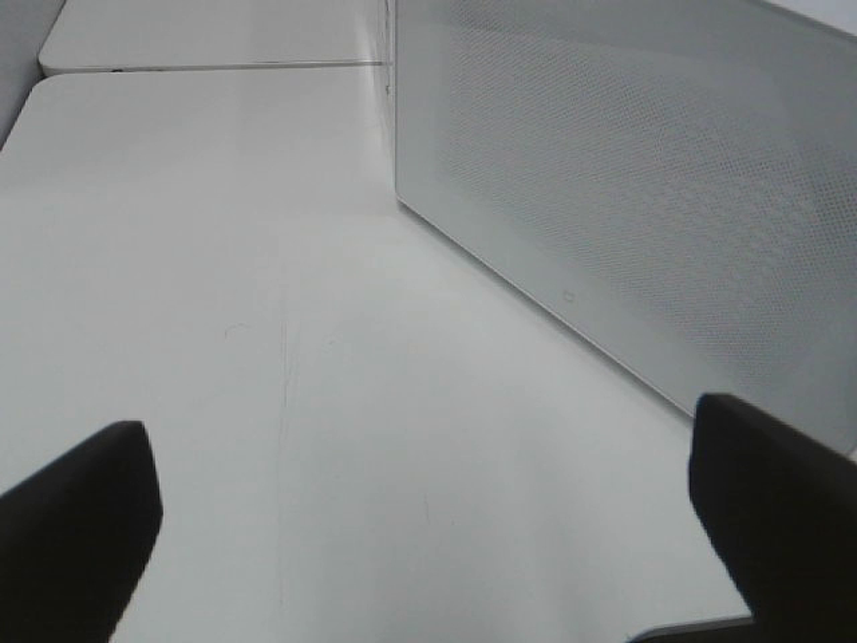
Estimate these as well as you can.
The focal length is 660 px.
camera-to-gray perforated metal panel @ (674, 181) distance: 34 centimeters
